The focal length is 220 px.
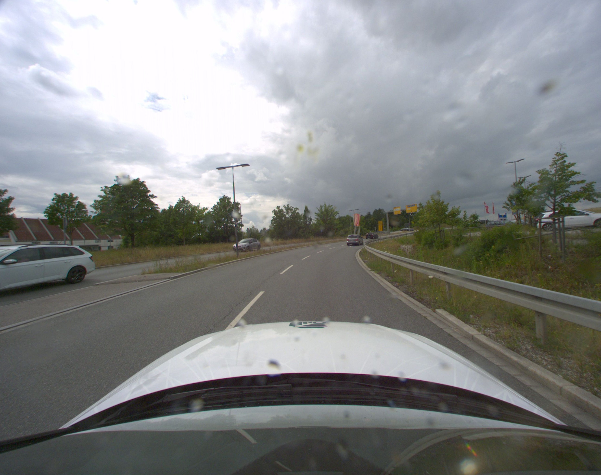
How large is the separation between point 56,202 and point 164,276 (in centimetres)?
2890

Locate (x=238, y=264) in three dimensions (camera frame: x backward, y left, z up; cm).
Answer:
(-1239, 365, -157)

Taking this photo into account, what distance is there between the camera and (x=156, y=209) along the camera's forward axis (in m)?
35.4

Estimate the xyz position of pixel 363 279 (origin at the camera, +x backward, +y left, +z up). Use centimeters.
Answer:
(-802, -211, -152)

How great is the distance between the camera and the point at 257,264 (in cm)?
1266

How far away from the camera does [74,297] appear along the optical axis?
5.96m

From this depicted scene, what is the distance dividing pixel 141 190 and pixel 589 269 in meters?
43.6

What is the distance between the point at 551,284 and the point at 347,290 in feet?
28.7

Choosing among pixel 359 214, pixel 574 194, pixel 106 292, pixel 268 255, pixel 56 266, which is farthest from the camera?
pixel 359 214

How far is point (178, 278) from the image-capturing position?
27.8ft

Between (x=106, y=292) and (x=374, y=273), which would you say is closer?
(x=106, y=292)

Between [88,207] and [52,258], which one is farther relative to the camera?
[88,207]

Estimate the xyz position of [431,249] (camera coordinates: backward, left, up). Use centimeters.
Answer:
(-2156, -1216, -127)

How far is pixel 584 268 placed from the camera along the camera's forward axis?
8430mm

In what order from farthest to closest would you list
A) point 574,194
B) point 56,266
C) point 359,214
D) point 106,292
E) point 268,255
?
point 359,214, point 268,255, point 574,194, point 56,266, point 106,292

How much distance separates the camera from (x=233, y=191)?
16.7m

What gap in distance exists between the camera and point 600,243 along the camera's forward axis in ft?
24.4

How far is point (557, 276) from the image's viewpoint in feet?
29.2

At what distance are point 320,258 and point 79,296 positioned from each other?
12.3 metres

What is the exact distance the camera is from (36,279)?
7.29m

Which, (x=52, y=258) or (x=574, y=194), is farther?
(x=574, y=194)

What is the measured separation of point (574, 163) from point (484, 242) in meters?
5.38

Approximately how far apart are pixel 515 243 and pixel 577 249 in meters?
3.13
